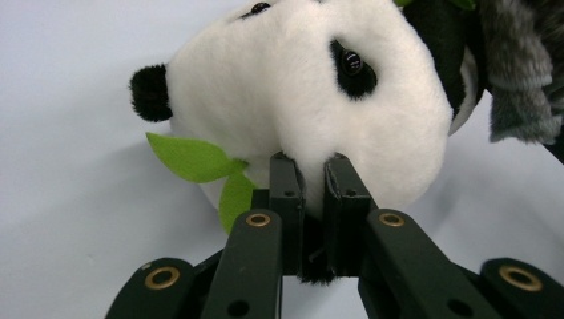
If a cloth were dragged sideways across the view toward the left, which would be the final one it met, the green felt leaf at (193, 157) or the black-and-white panda plush?
The green felt leaf.
If each object's y is its pixel distance from the top edge of the image, which is farther from zero, the black-and-white panda plush or the green felt leaf?
The green felt leaf.
Moving the center of a region of interest from the black-and-white panda plush over to the green felt leaf, is the horizontal move to the left or right?
Left.
Would a person facing the camera need to reach to their left to get the black ear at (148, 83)?
No.
Would the black ear have to move leftward in the picture to reach its centre?
No.
